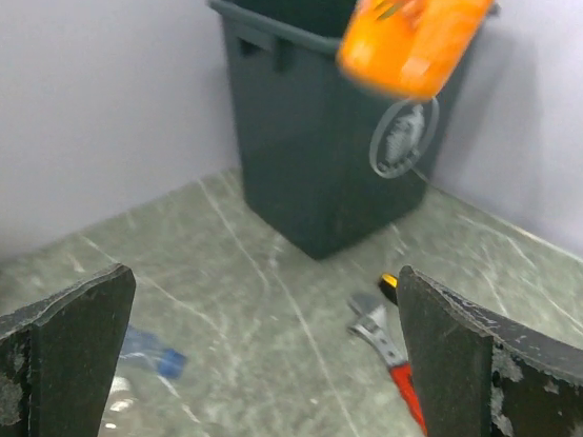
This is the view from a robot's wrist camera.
Operator: If the orange bottle at (424, 2) is the target, is a leftward correction in the camera view the wrong move? Return JSON.
Robot: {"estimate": "yes"}
Operator: If this photo were rotated a quarter turn clockwise, which part would the orange bottle at (424, 2) end up in, bottom or top? Return JSON.
Robot: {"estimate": "bottom"}
